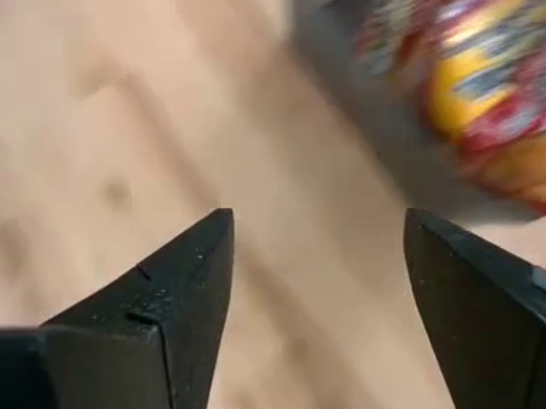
Left or right: where is the dark red packets at [518, 57] relative to the jaws?
right
Going 0.34 m along the direction the fingers point: short of the gray bin at [395, 134] still? Yes or no?
no
In the wrist camera's image, what's the vertical gap between the dark red packets at [518, 57] and the gripper's pointing direction?
up 0.023 m
